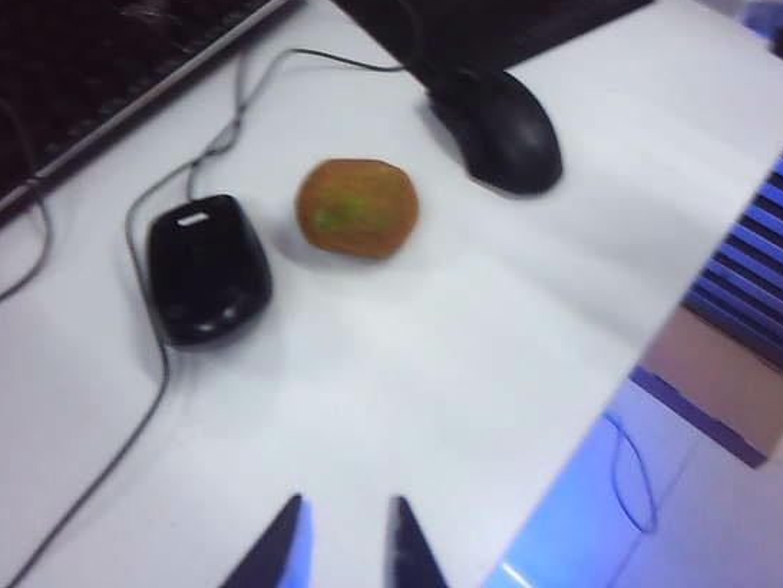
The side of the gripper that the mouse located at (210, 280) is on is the left.
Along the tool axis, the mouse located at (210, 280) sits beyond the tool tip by 202 mm.
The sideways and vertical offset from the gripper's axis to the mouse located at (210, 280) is 91 mm to the left and 88 mm down.
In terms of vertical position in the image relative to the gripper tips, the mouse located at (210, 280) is further up.
